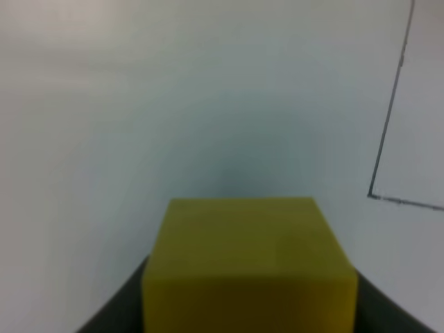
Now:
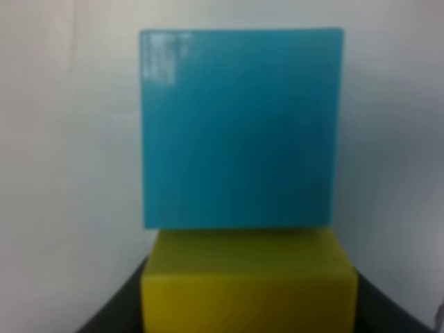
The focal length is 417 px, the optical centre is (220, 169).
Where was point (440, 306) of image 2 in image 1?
on the gripper
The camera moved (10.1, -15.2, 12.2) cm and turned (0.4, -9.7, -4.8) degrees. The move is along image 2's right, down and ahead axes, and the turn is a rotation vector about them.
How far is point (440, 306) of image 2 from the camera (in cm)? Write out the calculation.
Match in image 1: it moves with the camera, so can't triangulate
Estimated depth ≈ 8.4 cm
